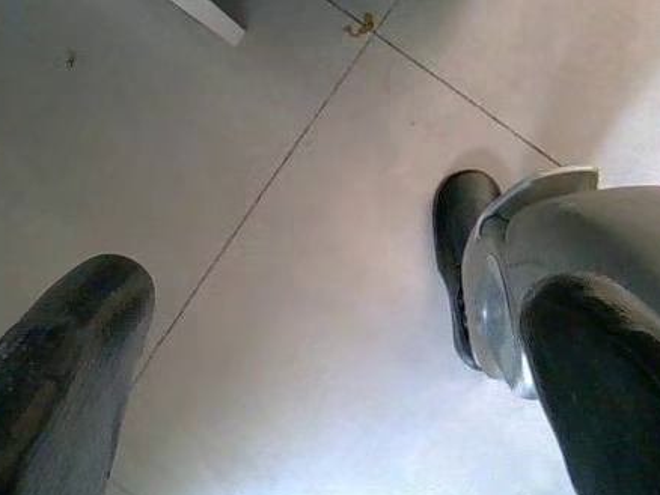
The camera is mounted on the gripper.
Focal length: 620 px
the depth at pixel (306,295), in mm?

629 mm

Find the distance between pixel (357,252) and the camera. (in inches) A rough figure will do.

24 in

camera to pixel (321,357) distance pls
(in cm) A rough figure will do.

64 cm

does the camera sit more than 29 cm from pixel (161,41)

yes

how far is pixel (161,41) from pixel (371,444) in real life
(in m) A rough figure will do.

0.47 m

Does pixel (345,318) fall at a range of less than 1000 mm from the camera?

yes

